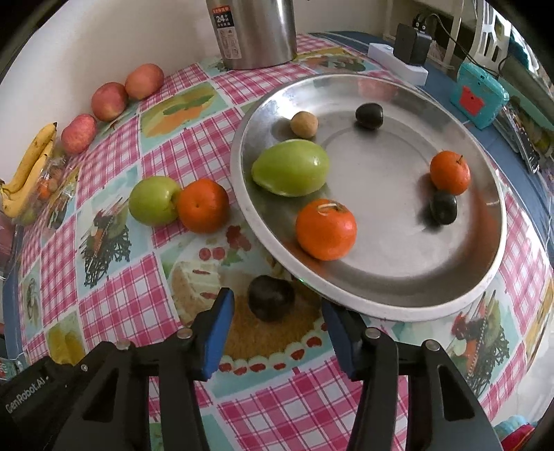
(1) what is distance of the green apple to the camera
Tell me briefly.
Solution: The camera depth at the green apple is 5.1 in.
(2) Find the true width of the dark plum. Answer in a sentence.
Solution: A grasp on the dark plum requires a jaw opening of about 1.1 in.
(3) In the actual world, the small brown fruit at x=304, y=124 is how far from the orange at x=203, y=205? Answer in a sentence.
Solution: From the small brown fruit to the orange it is 4.3 in.
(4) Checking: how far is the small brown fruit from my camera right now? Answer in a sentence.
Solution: The distance from the camera to the small brown fruit is 6.3 in.
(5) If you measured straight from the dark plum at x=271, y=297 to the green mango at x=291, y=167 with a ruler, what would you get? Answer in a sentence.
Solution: The straight-line distance between the dark plum and the green mango is 3.0 in.
